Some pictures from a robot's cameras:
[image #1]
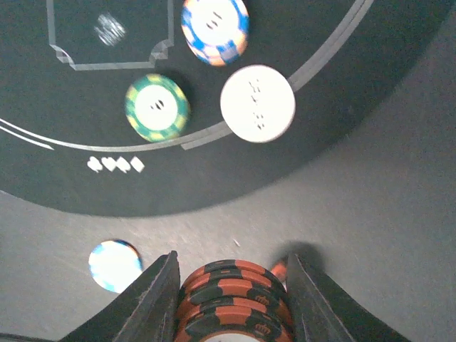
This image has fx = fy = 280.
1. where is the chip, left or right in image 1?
left
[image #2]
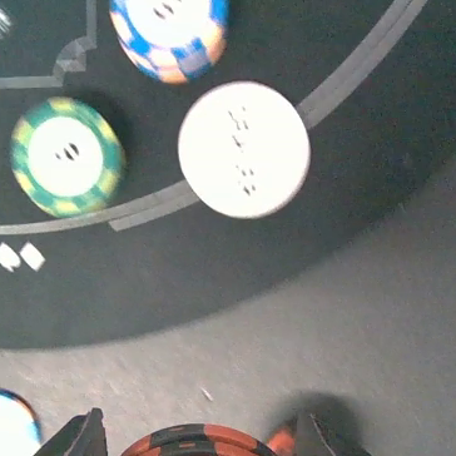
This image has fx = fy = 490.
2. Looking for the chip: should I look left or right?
left
